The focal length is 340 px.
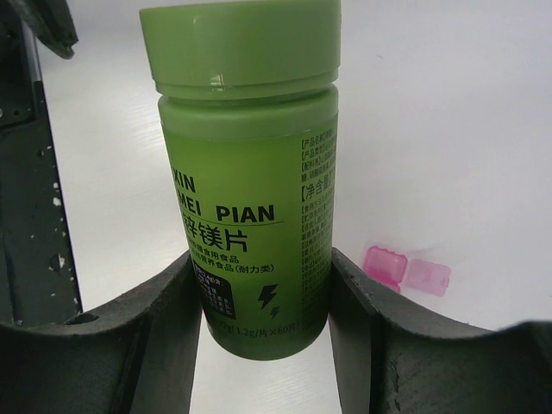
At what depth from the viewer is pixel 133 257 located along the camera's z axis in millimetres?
352

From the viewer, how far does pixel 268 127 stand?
0.242 feet

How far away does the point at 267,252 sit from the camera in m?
0.092

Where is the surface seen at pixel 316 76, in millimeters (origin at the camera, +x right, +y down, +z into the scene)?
(9, -30, 75)

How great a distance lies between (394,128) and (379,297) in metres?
0.323

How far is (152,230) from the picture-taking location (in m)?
0.356

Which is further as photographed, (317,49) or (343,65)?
(343,65)

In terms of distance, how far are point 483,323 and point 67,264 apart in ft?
1.422

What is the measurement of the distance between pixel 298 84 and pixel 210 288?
6.7 centimetres

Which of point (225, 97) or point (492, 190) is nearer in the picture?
point (225, 97)

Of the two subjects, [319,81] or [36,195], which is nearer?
[319,81]

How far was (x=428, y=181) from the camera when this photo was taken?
365mm

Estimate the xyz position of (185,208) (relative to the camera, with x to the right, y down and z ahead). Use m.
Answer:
(-0.025, 0.000, 0.094)

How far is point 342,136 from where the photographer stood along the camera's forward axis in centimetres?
37.3

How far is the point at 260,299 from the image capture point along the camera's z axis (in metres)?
0.102

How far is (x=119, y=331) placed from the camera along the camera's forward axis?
6.4 cm

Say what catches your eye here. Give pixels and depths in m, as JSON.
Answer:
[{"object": "green bottle", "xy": [250, 173], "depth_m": 0.079}]

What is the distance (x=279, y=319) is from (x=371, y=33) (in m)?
0.392
